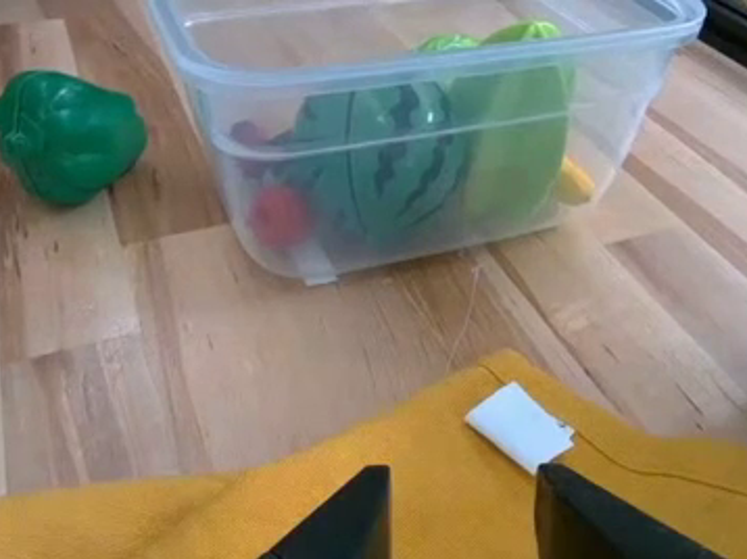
In the camera's view, should the gripper head left or right to get from the green toy pepper @ 71,136 to the small white tag @ 531,436?
Answer: right
When packing items in order from the camera's right side to its left side, would the gripper be packed after the green toy pepper @ 71,136?
Answer: no
Does a leftward nudge carry the small white tag @ 531,436 away from the centre or toward the centre of the image?
Answer: toward the centre
